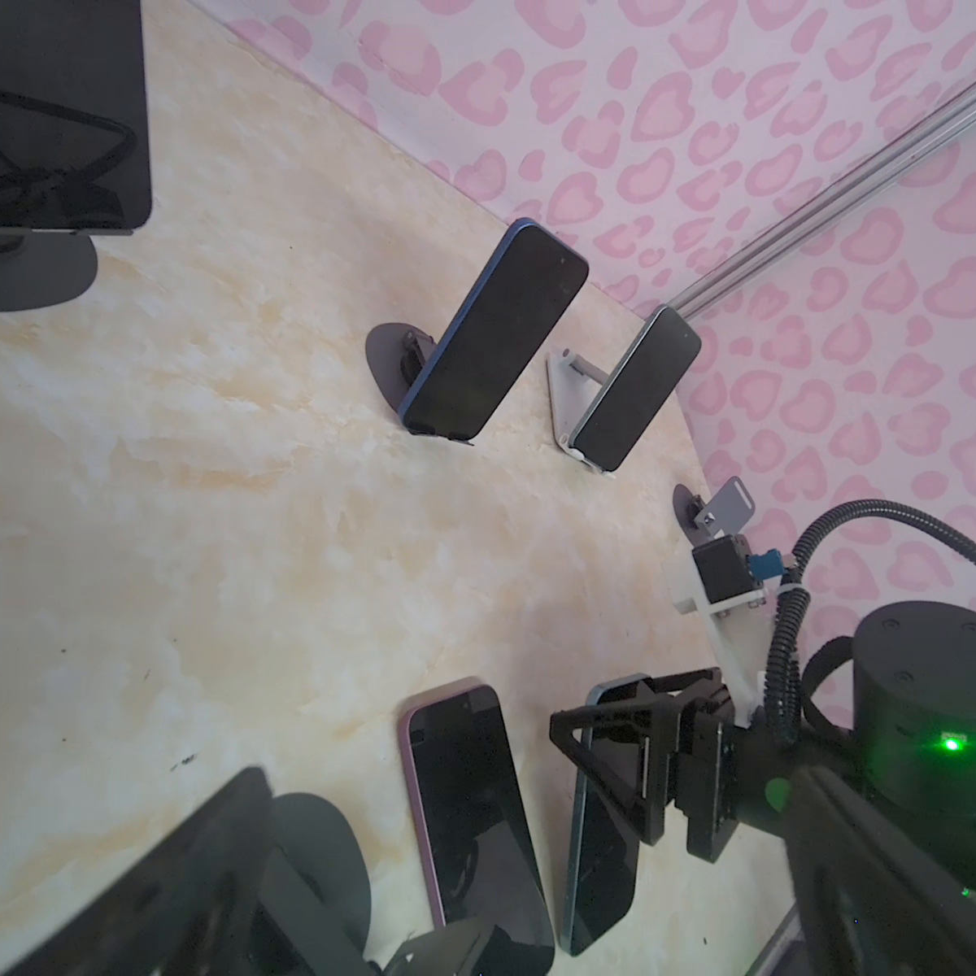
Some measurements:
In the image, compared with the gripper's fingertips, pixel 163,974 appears lower.
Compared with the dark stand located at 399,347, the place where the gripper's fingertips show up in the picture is lower.
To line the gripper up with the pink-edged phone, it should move 1.1 inches to the left and 7.8 inches down.
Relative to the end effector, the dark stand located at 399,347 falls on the left.
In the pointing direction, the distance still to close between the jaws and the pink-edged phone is 5.1 inches.
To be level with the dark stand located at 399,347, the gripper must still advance 13.8 inches.
